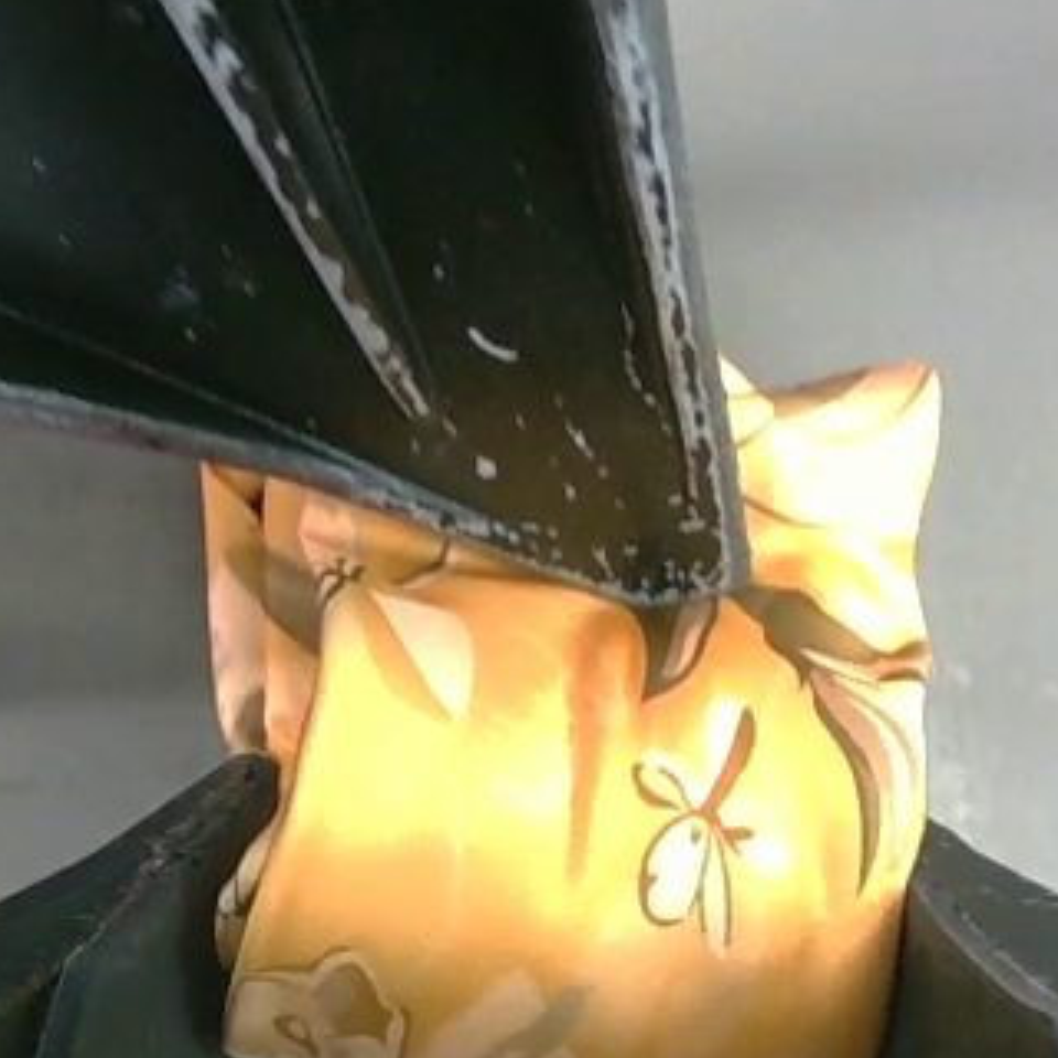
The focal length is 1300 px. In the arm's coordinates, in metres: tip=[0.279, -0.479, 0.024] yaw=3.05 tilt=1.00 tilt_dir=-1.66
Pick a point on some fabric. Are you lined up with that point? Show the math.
Fabric: pixel (586, 848)
Where the gripper would land, going straight down: (534, 783)
Error right in the picture ≈ 0.005 m
Error up in the picture ≈ -0.006 m
Picture right, in the arm's axes = (cos(yaw), sin(yaw)) = (cos(3.05), sin(3.05)) = (-0.996, 0.091)
Picture up, in the arm's axes = (-sin(yaw), cos(yaw)) = (-0.091, -0.996)
Move = error right · picture right + error up · picture up = 0.005 · (-0.996, 0.091) + (-0.006) · (-0.091, -0.996) = (-0.004, 0.006) m
Goal = tip + move = (0.279, -0.479) + (-0.004, 0.006) = (0.275, -0.473) m
Length of the move = √((-0.004)² + 0.006²) = 0.007 m
Lined up (within 0.02 m)? 0.007 < 0.02, so yes
